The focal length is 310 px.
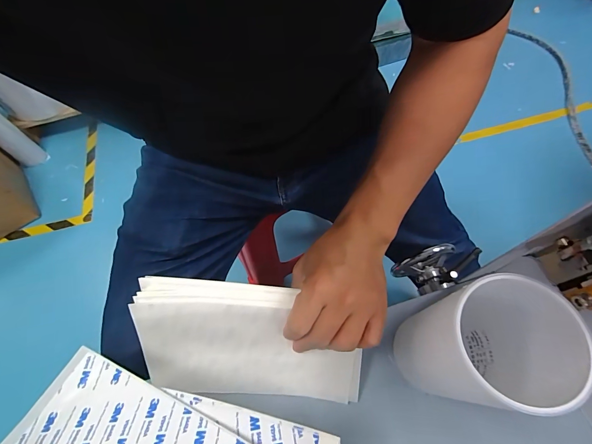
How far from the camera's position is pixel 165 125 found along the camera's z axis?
0.381 meters

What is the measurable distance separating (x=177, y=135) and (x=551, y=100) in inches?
61.55

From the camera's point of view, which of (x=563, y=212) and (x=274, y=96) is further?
(x=563, y=212)

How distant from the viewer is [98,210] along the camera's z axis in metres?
1.171

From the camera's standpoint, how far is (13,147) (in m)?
1.164

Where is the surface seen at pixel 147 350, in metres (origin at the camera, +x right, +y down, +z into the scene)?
(-0.154, 0.133, 0.319)

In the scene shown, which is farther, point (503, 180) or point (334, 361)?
point (503, 180)

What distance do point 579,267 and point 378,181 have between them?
0.584 feet

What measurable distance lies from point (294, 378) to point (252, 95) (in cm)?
34.6

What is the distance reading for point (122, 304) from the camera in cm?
42.6

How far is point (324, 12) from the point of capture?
353 mm

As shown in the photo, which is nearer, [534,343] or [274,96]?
[534,343]

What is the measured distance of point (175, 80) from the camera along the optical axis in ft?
1.232

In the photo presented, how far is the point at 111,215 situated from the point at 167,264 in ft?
3.078

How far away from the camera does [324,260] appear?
27.1 centimetres

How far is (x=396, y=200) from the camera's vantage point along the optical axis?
0.959 feet

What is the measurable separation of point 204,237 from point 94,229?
94.4cm

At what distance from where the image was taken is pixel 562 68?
1.292 meters

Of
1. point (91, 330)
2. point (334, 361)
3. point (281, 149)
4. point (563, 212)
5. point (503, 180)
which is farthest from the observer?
point (503, 180)

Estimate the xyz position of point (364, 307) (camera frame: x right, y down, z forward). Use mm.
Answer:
(58, 72, 261)

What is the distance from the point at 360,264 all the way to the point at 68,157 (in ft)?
4.803

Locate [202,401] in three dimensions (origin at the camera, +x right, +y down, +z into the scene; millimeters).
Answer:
(-67, 129, 223)

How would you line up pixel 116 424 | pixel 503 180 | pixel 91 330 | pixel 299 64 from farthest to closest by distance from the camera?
pixel 503 180 → pixel 91 330 → pixel 299 64 → pixel 116 424
